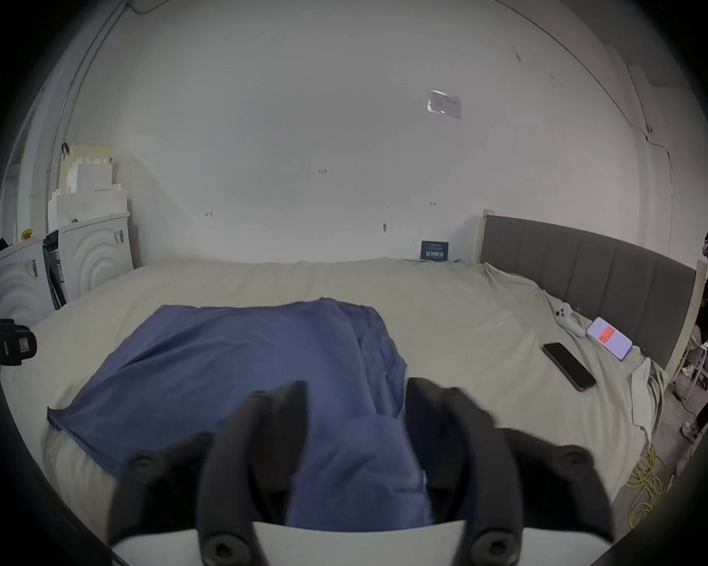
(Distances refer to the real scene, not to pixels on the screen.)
Question: Find the distance between the point at column 341, row 171 and the point at column 408, row 197.
Answer: 380 millimeters

Question: Find the distance between the point at column 396, row 178 and the point at column 444, row 376.
Answer: 1021 millimeters

Question: Find the distance between the point at column 516, row 200 and the point at column 257, row 278.
Answer: 1590 millimeters

